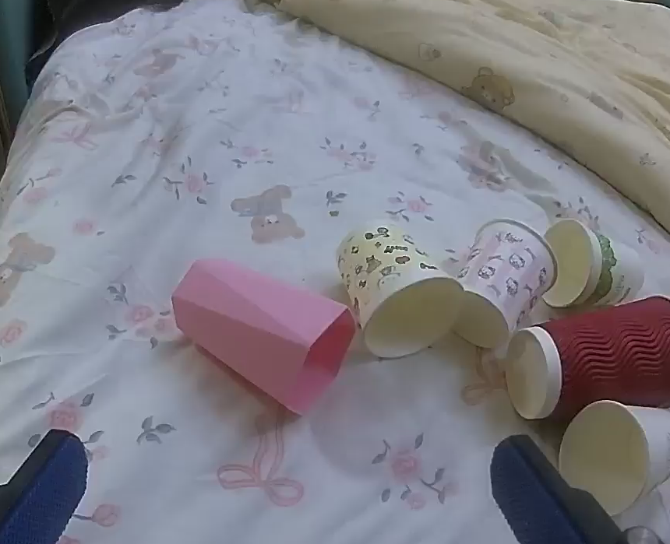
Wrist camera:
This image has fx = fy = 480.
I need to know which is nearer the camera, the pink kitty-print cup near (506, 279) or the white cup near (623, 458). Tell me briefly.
The white cup, by the look of it.
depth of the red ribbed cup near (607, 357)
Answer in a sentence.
The depth is 26.1 centimeters.
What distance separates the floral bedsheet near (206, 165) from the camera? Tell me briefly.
39.9 centimeters or so.
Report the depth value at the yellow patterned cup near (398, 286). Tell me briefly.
Close to 26.9 centimeters.
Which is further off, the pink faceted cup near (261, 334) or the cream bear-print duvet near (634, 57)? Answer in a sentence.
My answer is the cream bear-print duvet.
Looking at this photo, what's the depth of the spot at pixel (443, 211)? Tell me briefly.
Roughly 42.6 centimeters.
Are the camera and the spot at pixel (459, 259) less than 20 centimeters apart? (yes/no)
no
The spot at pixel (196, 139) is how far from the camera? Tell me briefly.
41.7 centimeters from the camera.
